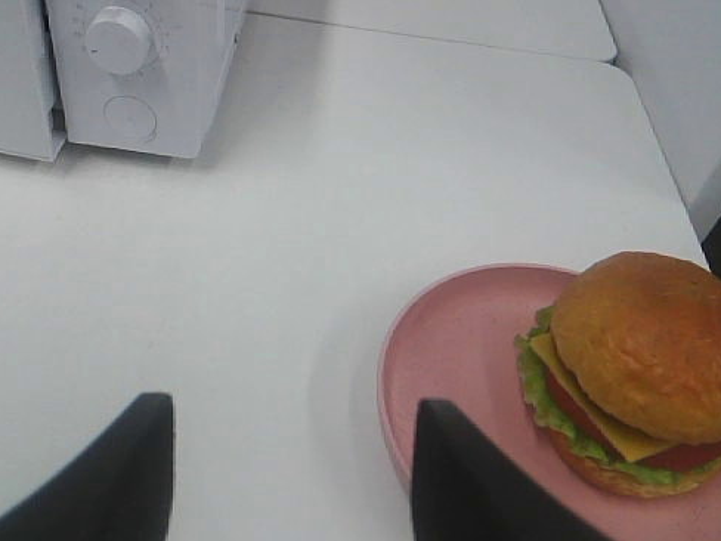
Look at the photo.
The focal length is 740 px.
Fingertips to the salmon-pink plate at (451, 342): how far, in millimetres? 315
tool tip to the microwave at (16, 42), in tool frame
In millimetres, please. left: 168; up: 32; forward: 377
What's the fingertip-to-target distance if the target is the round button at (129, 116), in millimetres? 413
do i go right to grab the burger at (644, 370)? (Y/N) Y
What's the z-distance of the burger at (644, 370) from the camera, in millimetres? 334
